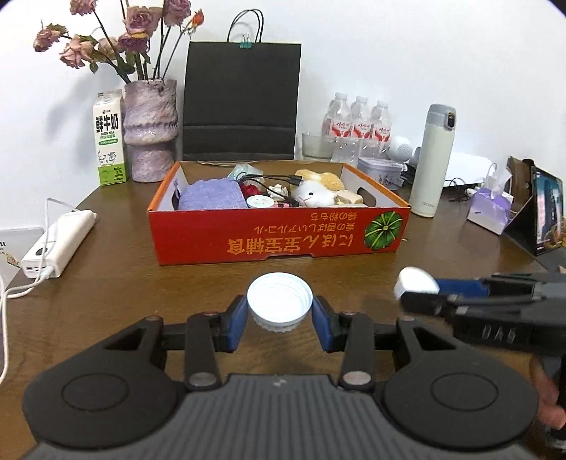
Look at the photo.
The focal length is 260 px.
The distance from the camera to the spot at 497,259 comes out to 35.3 centimeters.
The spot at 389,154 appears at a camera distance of 69.8 centimeters.
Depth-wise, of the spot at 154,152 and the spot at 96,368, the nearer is the spot at 96,368.
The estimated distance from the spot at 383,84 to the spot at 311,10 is 29.1 centimeters.
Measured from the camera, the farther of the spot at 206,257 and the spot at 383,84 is the spot at 383,84.
